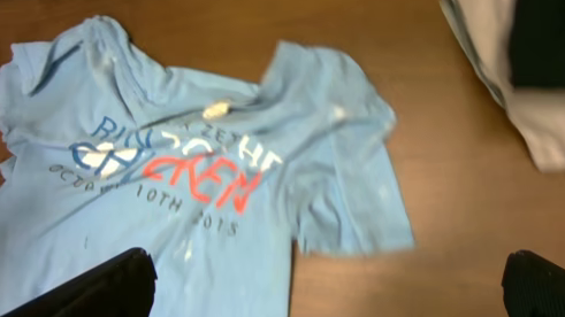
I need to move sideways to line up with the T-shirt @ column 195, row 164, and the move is 16.0 centimetres to the left.
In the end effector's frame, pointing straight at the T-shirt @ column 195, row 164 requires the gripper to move down.
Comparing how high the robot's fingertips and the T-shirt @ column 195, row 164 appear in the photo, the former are lower.
